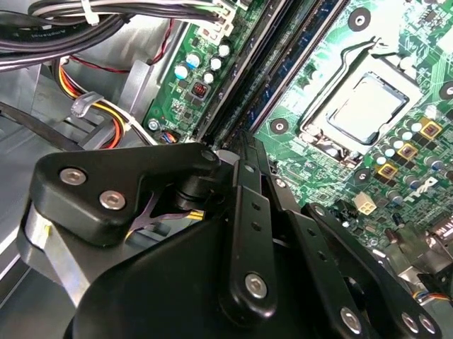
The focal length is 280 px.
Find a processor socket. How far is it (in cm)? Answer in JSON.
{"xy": [362, 104], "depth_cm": 17.4}
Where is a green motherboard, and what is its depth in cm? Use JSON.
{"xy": [413, 31], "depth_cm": 15.6}
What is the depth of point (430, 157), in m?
0.195
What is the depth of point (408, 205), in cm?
21.9
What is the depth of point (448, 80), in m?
0.168
